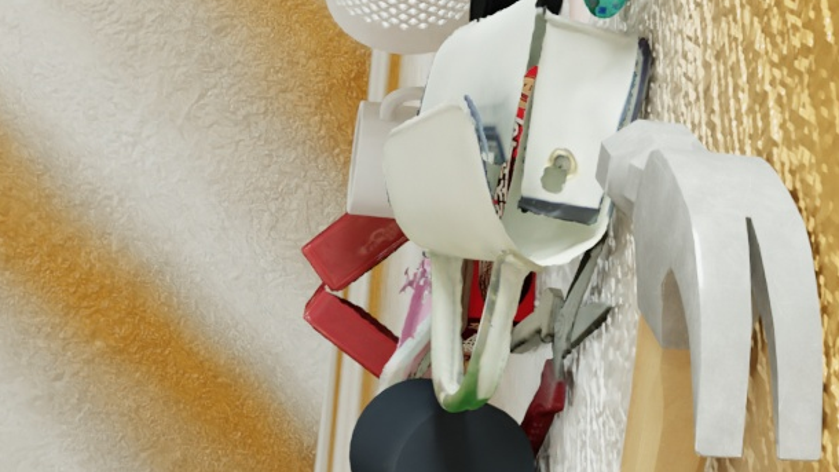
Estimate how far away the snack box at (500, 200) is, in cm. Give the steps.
Opposite edges: (531, 64), (514, 326)
Real span ≈ 16.1 cm
Apparent span = √((531 - 514)² + (326 - 64)²) = 263 px
Focal length ≈ 1260 px
Distance from the camera = focal length × real span / apparent span = 1260 × 16.1 / 263 = 77.1 cm
